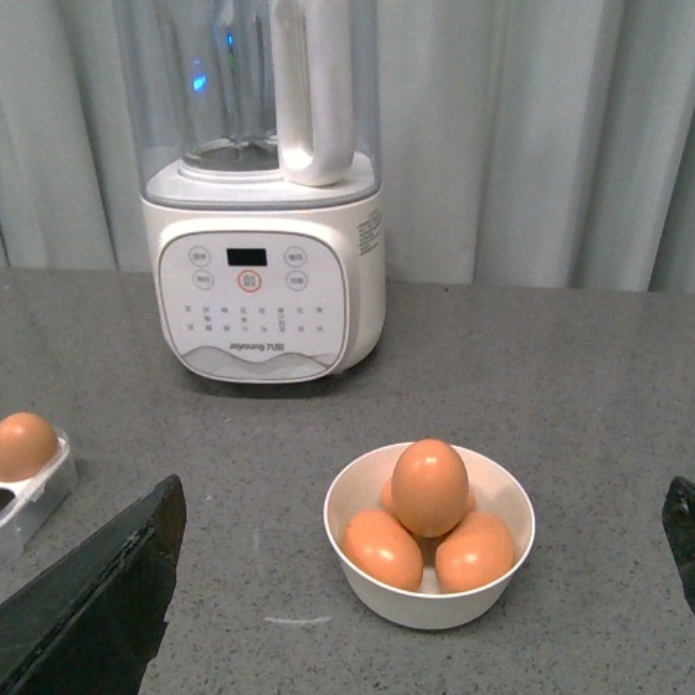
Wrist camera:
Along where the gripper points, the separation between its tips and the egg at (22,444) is 222 mm.
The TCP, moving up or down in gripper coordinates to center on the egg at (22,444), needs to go 166 mm down.
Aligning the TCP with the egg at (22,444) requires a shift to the left.
